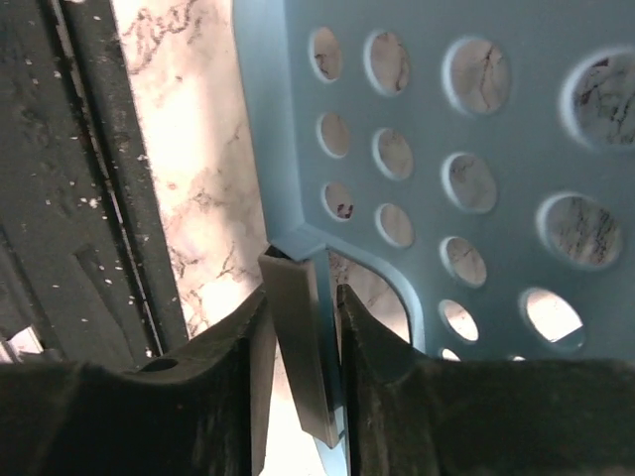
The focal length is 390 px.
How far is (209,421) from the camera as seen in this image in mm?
62

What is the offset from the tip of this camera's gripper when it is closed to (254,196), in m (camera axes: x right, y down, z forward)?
(-0.024, -0.039, 0.026)

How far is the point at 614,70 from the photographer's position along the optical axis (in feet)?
0.610

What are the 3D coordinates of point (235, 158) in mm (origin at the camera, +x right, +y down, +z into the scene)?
(-36, -35, 164)

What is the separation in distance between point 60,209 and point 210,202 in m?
0.060

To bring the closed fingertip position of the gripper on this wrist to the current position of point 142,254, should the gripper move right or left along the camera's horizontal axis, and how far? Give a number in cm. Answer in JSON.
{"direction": "left", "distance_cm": 7.5}

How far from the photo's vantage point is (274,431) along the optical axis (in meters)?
0.262

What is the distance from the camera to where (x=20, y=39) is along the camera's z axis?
0.128 metres

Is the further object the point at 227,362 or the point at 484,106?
the point at 484,106

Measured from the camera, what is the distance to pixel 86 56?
0.446 feet

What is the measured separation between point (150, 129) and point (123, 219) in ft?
0.138

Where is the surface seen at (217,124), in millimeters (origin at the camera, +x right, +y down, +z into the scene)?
(-41, -47, 156)

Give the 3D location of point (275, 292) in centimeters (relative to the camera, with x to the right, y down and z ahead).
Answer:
(-1.4, 1.6, 11.9)

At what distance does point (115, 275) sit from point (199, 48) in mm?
107

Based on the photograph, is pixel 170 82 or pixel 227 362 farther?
pixel 170 82

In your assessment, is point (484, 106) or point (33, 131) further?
point (484, 106)

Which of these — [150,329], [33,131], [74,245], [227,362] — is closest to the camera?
[227,362]

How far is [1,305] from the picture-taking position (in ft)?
0.564

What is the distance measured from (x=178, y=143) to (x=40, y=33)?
0.179 ft

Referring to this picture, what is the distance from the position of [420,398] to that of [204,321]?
0.609 feet

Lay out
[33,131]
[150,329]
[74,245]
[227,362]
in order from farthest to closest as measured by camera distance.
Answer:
[150,329] > [74,245] > [33,131] > [227,362]

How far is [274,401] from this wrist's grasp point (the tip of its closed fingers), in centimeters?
12.9

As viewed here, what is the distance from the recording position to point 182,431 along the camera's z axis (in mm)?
56

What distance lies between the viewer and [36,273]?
168 mm

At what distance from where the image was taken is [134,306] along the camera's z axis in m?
0.189

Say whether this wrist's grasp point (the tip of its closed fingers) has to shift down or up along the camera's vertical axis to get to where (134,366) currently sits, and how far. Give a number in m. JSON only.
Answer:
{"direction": "down", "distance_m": 0.048}
